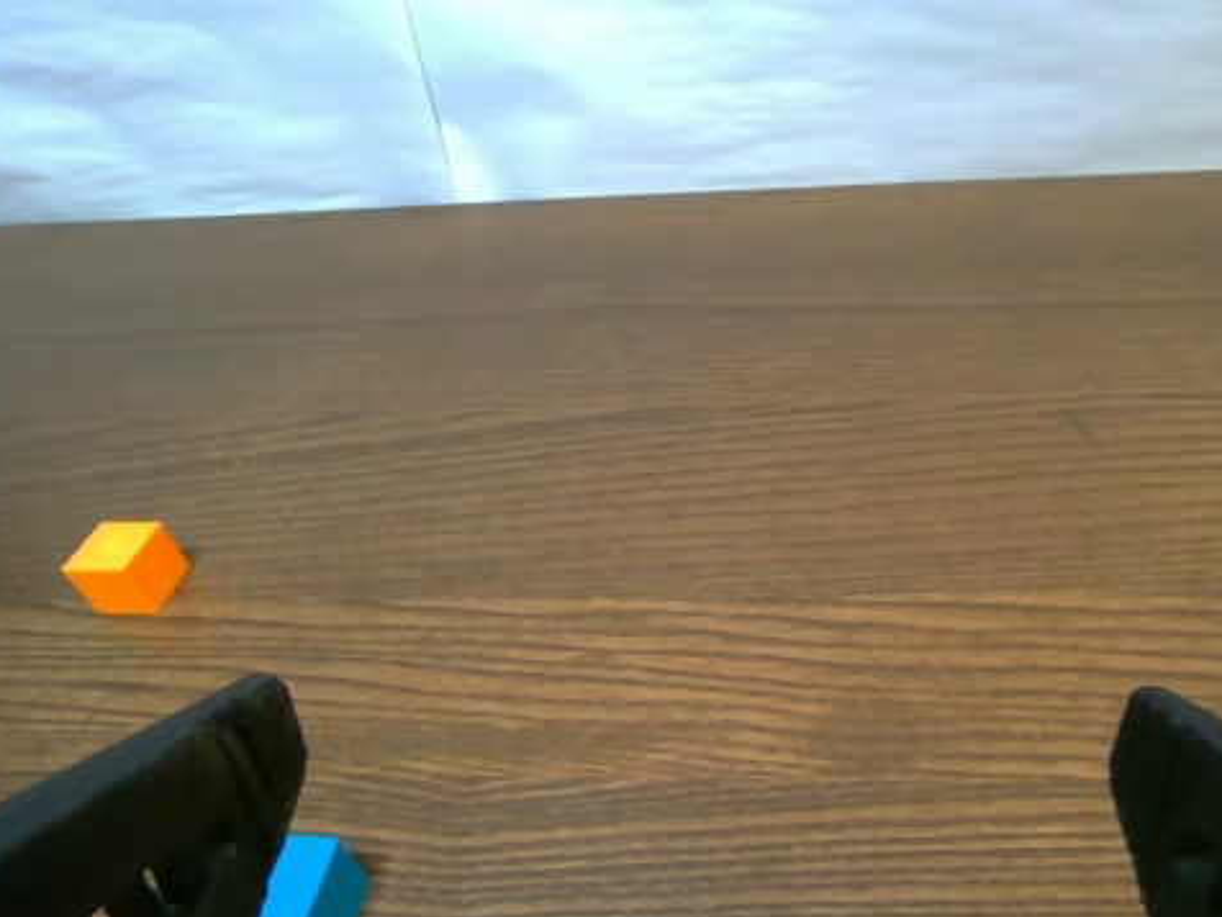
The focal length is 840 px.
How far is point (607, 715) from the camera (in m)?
0.281
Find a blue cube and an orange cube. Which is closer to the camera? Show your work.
Blue cube: pixel (309, 882), depth ≈ 21.7 cm
Orange cube: pixel (129, 566), depth ≈ 32.1 cm
Compare the depths: 21.7 < 32.1
Closer to the camera: blue cube
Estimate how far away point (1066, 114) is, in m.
0.563
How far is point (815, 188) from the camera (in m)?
0.606
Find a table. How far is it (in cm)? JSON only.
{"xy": [917, 463], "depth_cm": 36.9}
